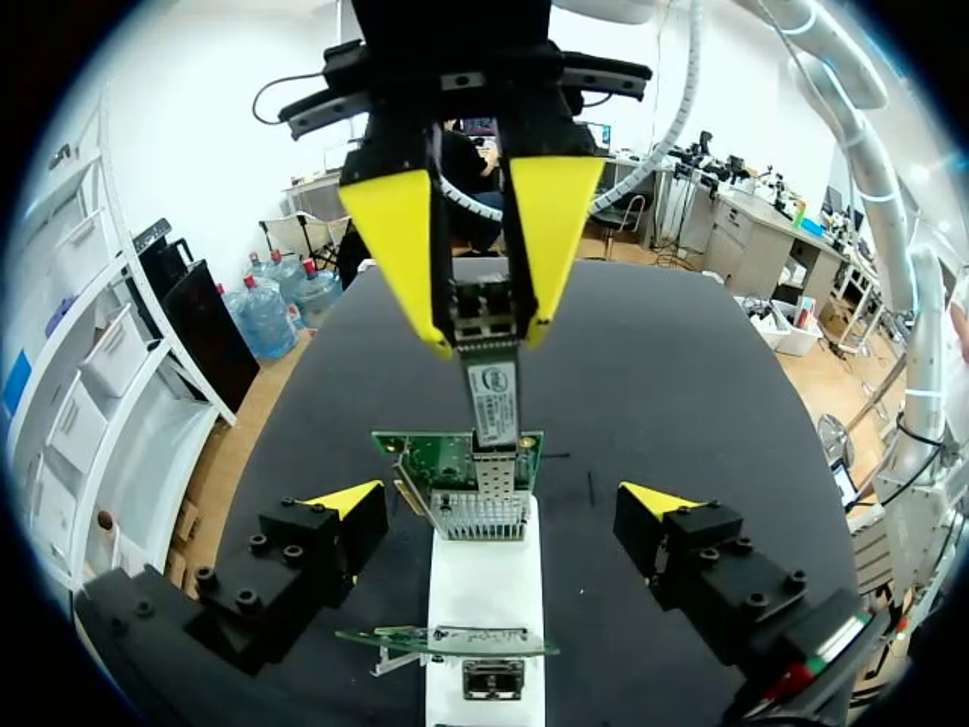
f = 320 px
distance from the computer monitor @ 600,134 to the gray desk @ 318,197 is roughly 245 centimeters
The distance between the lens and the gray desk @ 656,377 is 33 centimeters.
